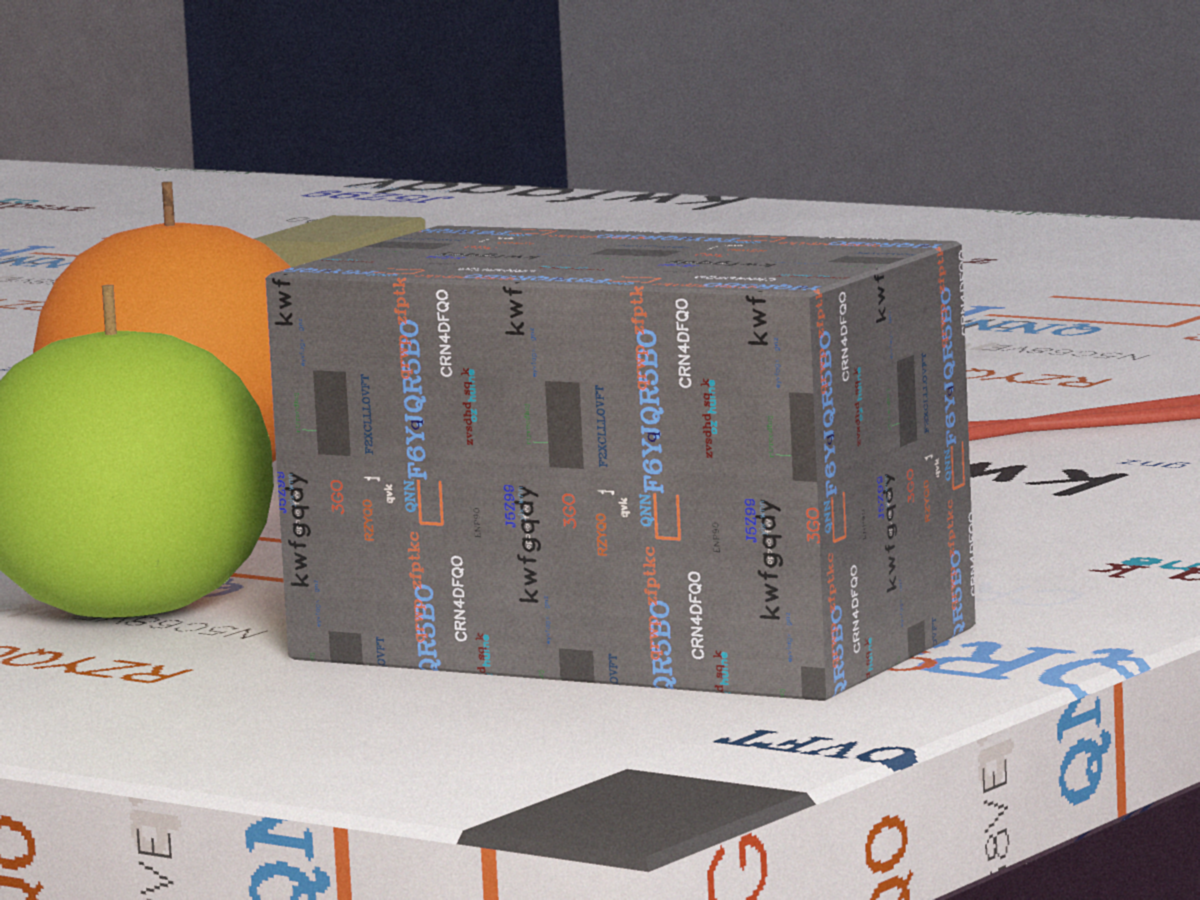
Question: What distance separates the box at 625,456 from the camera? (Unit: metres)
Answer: 0.999

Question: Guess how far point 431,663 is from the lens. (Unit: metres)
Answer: 1.029

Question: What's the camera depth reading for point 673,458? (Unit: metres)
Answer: 0.994

